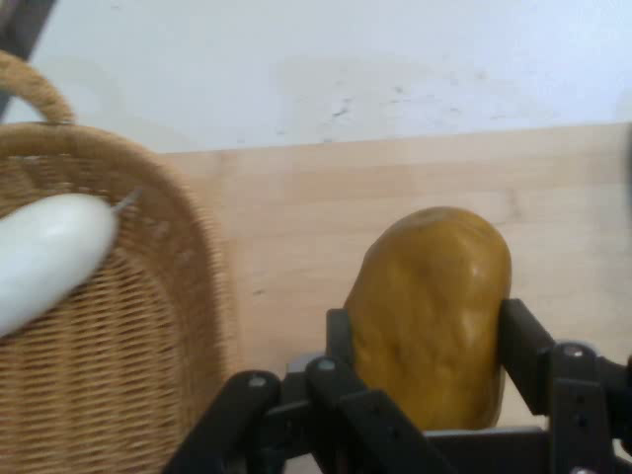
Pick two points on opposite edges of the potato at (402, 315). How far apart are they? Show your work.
Actual size ~ 4.4 cm
Endpoints: (348, 312), (498, 322)
Apparent size = sqrt((498 - 348)**2 + (322 - 312)**2) = 150 px
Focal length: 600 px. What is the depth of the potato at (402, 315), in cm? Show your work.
Distance from the camera = focal length * actual size / apparent size = 600 * 4.4 / 150 = 17.6 cm
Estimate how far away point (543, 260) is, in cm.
36.1
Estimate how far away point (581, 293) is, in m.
0.351
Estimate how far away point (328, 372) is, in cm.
13.2
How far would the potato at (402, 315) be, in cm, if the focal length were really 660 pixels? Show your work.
Distance from the camera = focal length * actual size / apparent size = 660 * 4.4 / 150 = 19.4 cm
